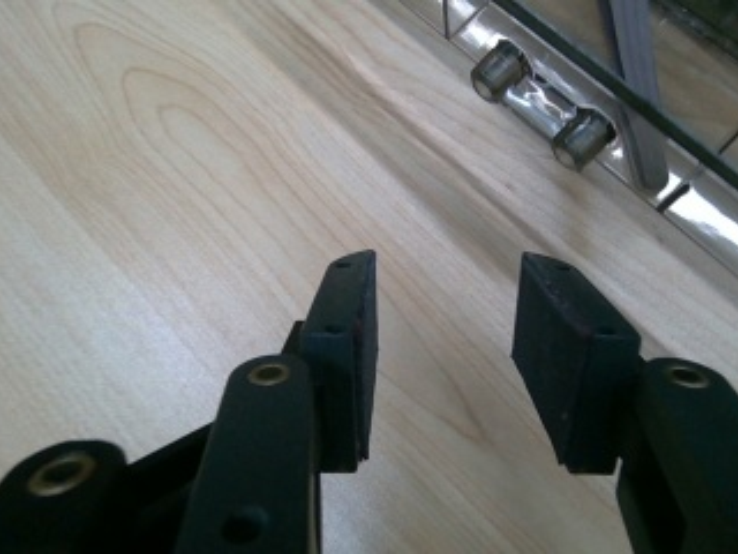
[INFO] depth of the surface at [480, 204] (m): 0.154
[INFO] distance from camera to the surface at [121, 114] (m): 0.179
[INFO] the surface at [476, 418] / the surface at [411, 485] distance (m): 0.025
